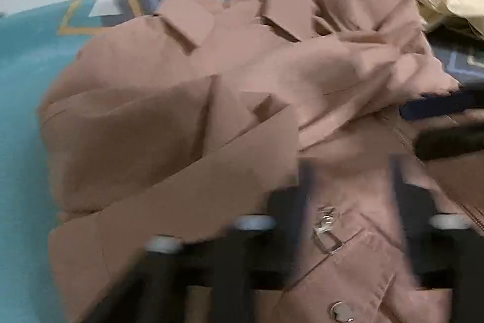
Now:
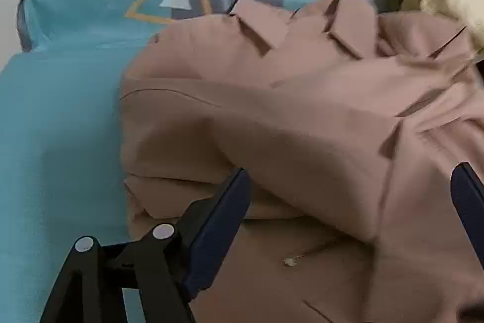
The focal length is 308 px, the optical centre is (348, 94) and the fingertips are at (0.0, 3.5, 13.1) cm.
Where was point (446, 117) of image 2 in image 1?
[396, 93]
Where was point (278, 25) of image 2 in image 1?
[204, 18]
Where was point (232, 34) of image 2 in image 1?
[155, 36]
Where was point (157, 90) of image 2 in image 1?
[66, 114]
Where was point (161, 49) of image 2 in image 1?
[80, 67]
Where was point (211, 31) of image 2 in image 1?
[133, 37]
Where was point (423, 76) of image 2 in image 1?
[366, 52]
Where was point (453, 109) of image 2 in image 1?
[404, 83]
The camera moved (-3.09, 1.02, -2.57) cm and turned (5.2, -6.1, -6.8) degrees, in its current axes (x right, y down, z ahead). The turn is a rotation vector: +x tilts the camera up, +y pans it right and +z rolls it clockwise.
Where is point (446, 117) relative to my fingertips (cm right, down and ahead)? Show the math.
Match in image 1: (396, 93)
Lens distortion: too large to triangulate
Depth by eye ~ 33.0 cm
Right of the camera ~ 10.9 cm
Down from the camera ~ 2.5 cm
Offset = (right, down, depth) - fingertips = (10.9, 2.5, 33.0) - (0.0, 3.5, 13.1) = (10.9, -1.0, 19.9) cm
Would the fingertips close on that exact spot? no
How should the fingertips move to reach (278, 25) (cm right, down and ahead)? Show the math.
Match in image 1: (204, 18)
Lens distortion: too large to triangulate
Depth by eye ~ 35.3 cm
Right of the camera ~ -8.4 cm
Down from the camera ~ -8.3 cm
Offset = (right, down, depth) - fingertips = (-8.4, -8.3, 35.3) - (0.0, 3.5, 13.1) = (-8.4, -11.8, 22.2) cm
Would the fingertips close on that exact spot? no
